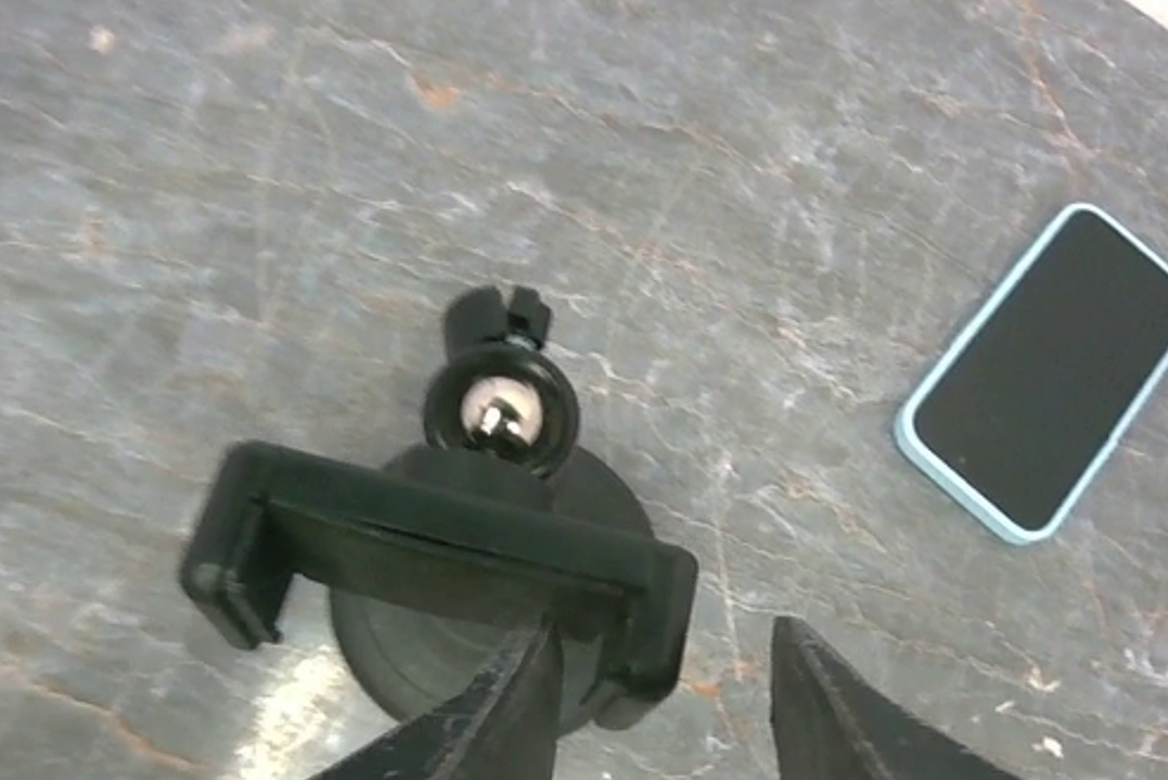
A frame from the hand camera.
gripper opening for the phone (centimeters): 7.6
